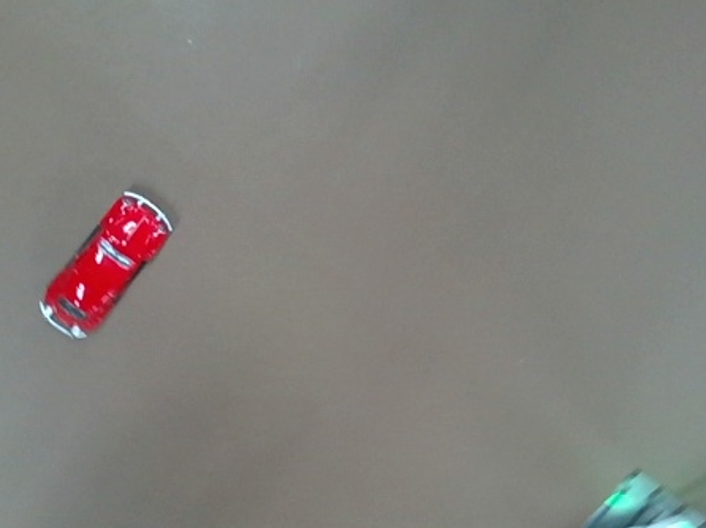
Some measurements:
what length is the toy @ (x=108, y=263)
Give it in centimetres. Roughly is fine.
12 cm
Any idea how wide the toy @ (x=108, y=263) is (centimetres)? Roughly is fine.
4 cm
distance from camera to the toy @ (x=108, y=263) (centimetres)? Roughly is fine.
44 cm
